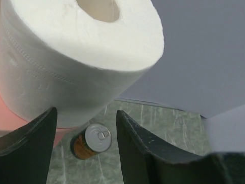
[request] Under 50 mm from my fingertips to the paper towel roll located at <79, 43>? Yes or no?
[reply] No
